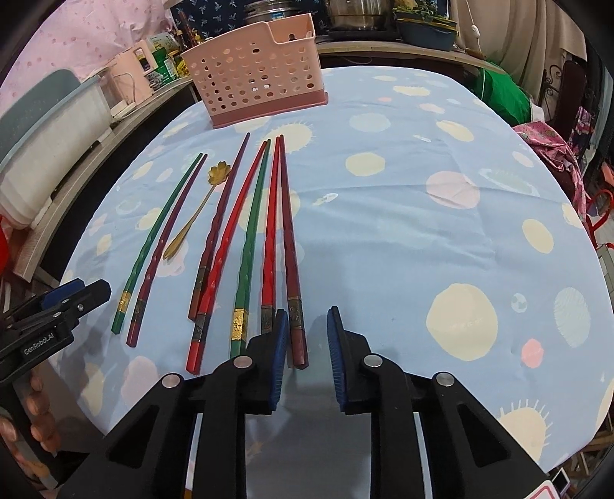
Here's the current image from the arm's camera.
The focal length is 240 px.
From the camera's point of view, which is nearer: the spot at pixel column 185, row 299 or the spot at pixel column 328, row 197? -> spot at pixel column 185, row 299
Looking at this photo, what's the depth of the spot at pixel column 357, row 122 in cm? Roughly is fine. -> 24
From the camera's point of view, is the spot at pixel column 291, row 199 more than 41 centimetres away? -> no
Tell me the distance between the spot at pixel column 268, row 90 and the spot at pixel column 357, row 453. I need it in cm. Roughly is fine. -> 38
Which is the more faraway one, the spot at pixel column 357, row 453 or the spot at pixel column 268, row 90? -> spot at pixel column 268, row 90
